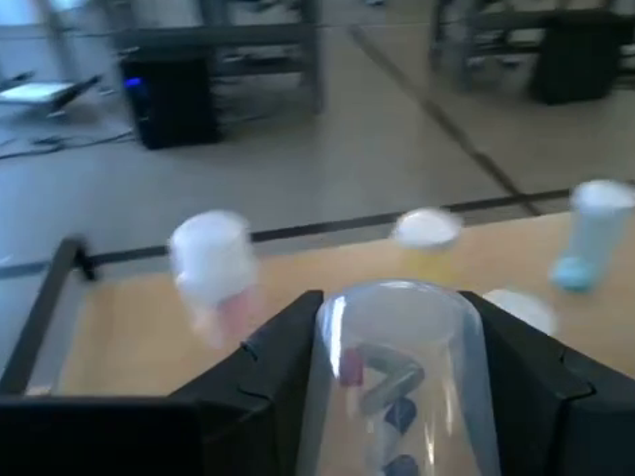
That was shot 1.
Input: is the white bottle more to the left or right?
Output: left
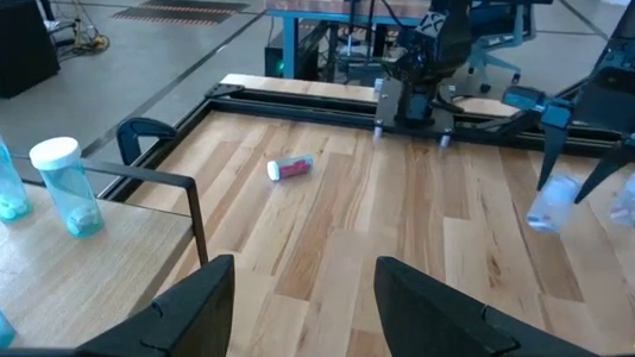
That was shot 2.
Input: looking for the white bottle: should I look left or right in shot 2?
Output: right
